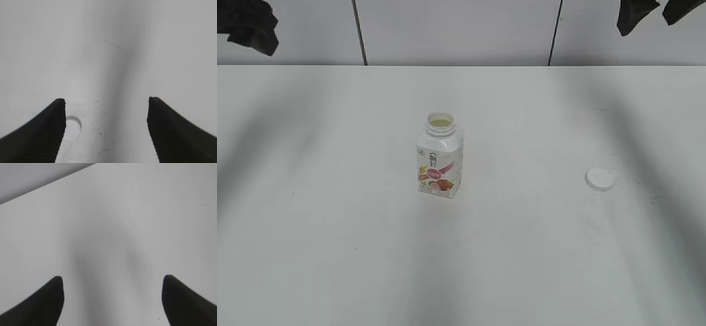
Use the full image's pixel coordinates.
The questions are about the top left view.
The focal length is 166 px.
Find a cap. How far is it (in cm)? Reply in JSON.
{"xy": [72, 128], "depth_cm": 31.6}
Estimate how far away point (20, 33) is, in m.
0.297
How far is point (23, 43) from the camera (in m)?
0.299
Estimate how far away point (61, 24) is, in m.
0.303
